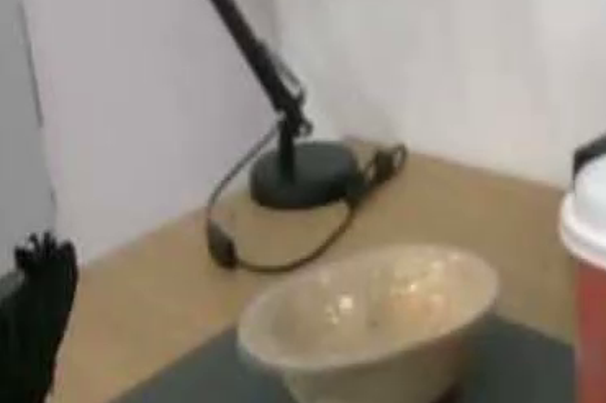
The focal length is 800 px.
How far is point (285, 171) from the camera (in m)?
1.051
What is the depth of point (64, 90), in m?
1.284
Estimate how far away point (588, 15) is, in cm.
91.4
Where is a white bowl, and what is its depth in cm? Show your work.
Pixel: (364, 375)
Endpoints: (271, 371), (493, 302)
Span in the image = sqrt((493 - 271)**2 + (371 - 302)**2) = 232 px
Real span ~ 18.1 cm
Depth = focal length * real span / span in the image = 800 * 18.1 / 232 = 62.4 cm
